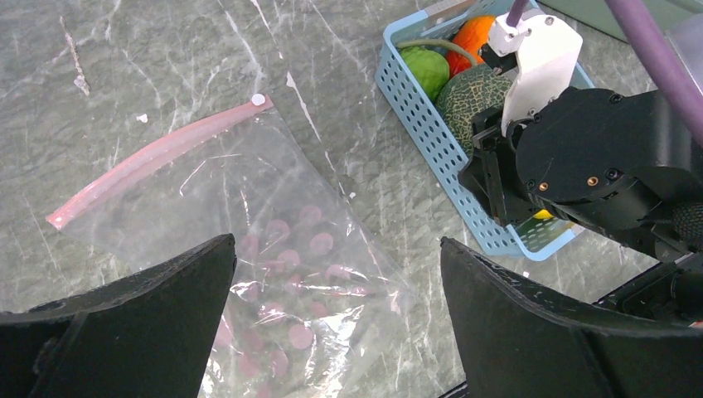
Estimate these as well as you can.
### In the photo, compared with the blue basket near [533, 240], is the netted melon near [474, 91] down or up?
up

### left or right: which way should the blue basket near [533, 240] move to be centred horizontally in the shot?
left

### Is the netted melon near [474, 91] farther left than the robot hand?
no

